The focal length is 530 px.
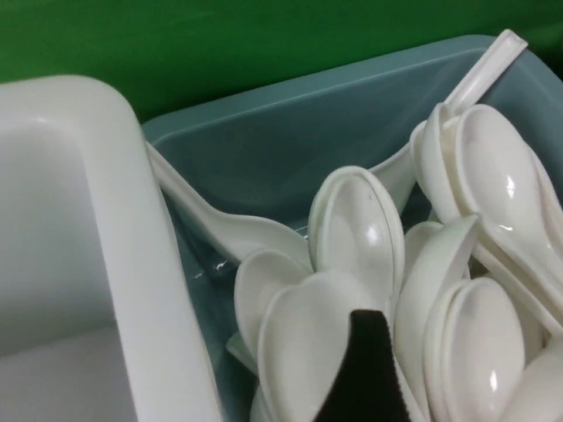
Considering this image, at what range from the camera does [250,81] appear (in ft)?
0.816

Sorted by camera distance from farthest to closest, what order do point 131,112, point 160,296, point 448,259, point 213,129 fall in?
point 213,129 → point 448,259 → point 131,112 → point 160,296

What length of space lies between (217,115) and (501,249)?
0.440ft

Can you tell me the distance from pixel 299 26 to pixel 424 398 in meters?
0.165

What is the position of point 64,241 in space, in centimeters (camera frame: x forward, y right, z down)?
(21.3, -8.5, 1.2)

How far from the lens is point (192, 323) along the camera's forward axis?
131 mm

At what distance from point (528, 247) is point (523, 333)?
3.5cm

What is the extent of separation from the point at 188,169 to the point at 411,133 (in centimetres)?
11.5

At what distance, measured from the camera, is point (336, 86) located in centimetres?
25.2

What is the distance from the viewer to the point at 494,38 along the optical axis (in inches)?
10.58

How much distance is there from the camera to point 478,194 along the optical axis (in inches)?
8.78

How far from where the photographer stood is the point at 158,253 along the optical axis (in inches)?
5.48

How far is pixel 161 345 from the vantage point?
0.420ft

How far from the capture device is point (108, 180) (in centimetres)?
14.9

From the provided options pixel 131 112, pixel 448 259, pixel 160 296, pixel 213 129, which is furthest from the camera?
pixel 213 129

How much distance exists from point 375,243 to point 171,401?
112 millimetres

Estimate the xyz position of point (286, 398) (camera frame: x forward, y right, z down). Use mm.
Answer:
(173, 2, 61)

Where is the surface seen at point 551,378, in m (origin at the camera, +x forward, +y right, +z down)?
(0.183, 0.095, 0.059)

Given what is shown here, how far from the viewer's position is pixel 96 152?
153 mm

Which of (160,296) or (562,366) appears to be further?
(562,366)

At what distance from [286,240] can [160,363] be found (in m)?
0.106

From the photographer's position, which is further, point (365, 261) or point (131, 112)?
point (365, 261)

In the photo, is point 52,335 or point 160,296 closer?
point 160,296
